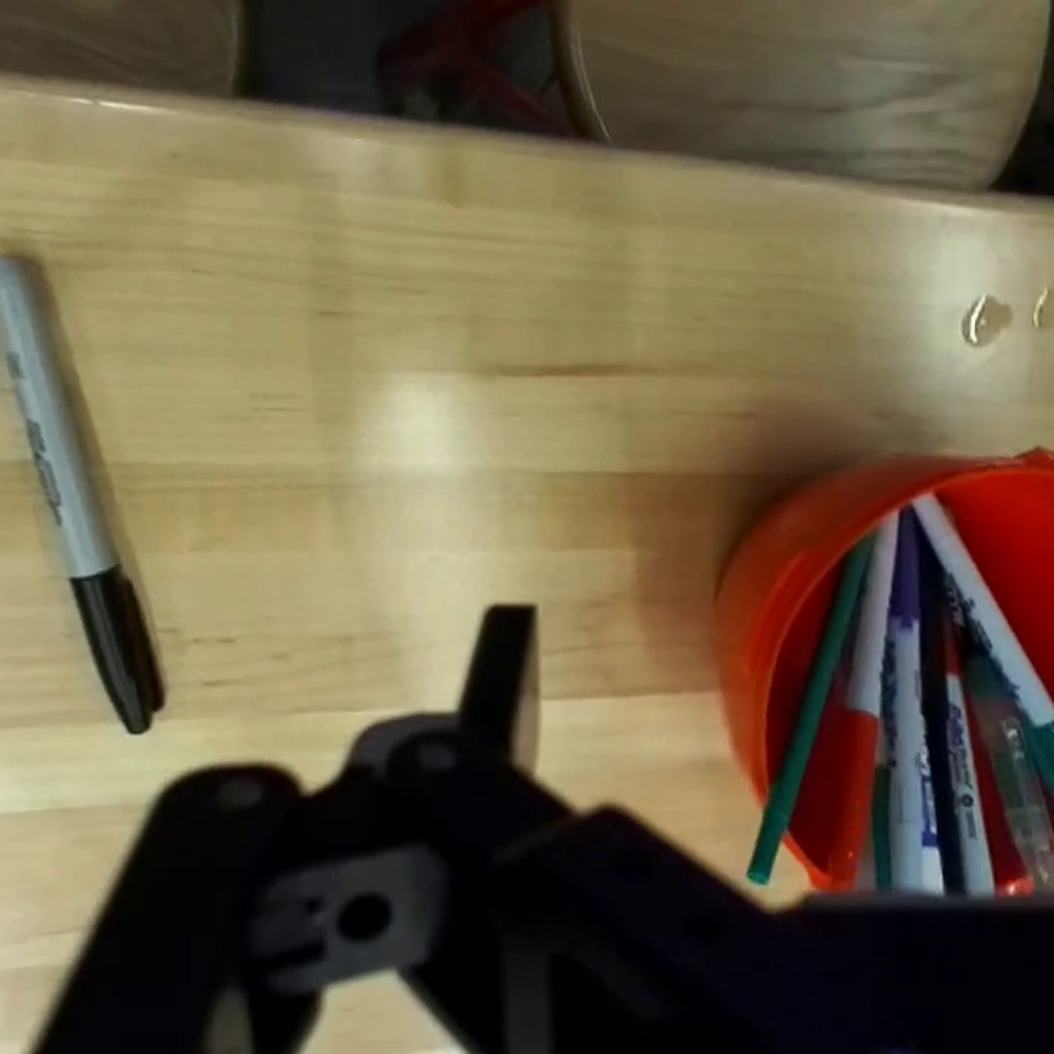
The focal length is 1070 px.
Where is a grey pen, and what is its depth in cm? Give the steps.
Location: (98, 583)
Opposite edges: (1, 257), (147, 730)
Size in pixels = sqrt((147 - 1)**2 + (730 - 257)**2) = 495 px
Actual size ~ 13.4 cm
Depth = focal length * actual size / size in pixels = 1070 * 13.4 / 495 = 29.0 cm
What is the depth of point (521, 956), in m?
0.09
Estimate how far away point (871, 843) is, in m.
0.33
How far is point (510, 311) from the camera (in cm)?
32.2
